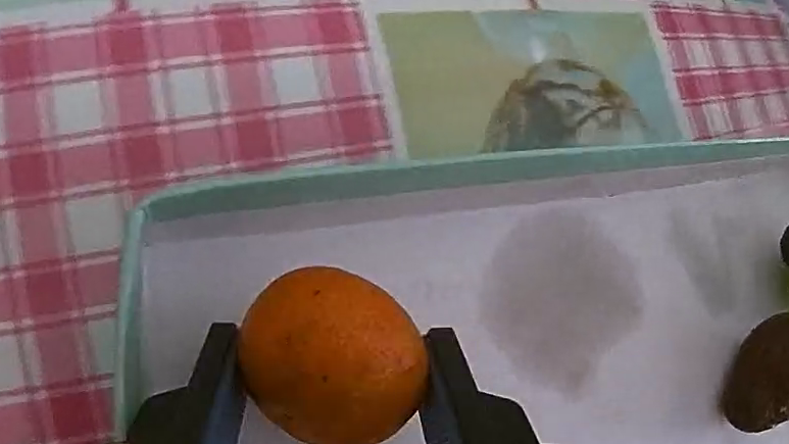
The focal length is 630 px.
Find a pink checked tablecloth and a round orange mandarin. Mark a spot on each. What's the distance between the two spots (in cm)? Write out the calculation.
Pink checked tablecloth: at (69, 93), depth ≈ 13.3 cm
Round orange mandarin: at (332, 358), depth ≈ 9.6 cm
Offset across the image ≈ 7.6 cm
Depth offset = 13.3 - 9.6 = 3.7 cm
Straight-line distance = sqrt(offset across the image^2 + depth offset^2) = sqrt(7.6^2 + 3.7^2) = 8.5 cm
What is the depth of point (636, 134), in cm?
18.9
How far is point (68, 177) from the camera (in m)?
0.129
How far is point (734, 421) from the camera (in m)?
0.163
